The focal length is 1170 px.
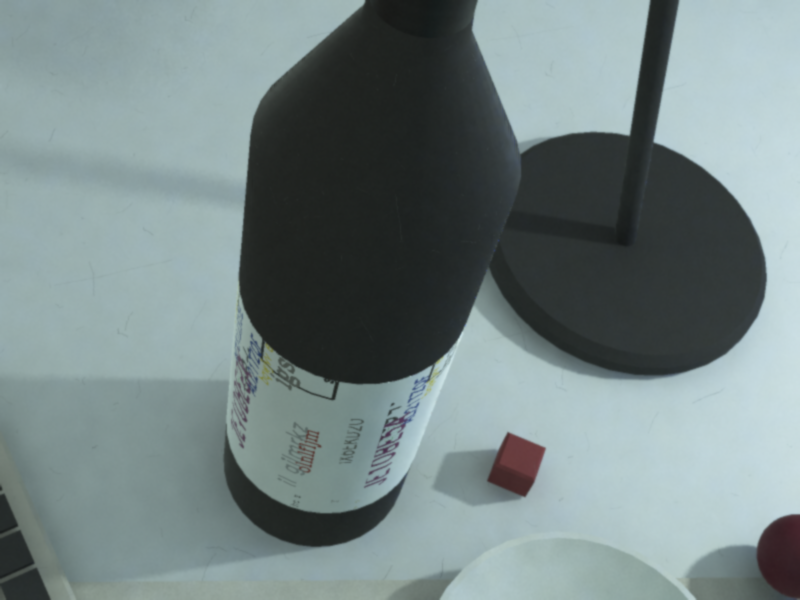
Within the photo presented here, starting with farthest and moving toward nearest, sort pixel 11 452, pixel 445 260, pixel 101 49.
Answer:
pixel 101 49
pixel 11 452
pixel 445 260

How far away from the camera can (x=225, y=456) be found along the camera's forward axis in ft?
1.778

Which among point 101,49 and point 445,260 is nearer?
point 445,260

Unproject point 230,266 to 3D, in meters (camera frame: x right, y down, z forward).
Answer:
(-0.090, -0.018, 0.621)

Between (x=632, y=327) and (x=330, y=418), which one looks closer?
(x=330, y=418)

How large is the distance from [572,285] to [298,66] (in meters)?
0.302

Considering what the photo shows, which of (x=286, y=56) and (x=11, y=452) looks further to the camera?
(x=286, y=56)

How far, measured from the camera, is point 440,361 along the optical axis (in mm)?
429

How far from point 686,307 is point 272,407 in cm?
27.7

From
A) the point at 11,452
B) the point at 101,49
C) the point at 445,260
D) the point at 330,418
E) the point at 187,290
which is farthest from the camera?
the point at 101,49

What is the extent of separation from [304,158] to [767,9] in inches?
22.29

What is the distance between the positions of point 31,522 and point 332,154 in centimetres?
26.2

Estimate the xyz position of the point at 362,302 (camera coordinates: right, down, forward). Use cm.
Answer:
(-1.2, 0.1, 37.2)

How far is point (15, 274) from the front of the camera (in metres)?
0.597

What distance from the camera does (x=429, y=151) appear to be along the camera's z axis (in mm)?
337

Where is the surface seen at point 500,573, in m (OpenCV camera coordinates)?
(0.045, 0.124, 0.529)

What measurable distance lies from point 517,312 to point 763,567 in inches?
7.01

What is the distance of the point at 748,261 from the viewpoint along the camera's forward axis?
65.7 cm

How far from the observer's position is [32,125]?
65.1cm

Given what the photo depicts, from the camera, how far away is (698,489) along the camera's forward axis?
0.592 metres

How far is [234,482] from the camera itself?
1.754 ft

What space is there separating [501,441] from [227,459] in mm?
140

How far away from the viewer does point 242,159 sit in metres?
0.662
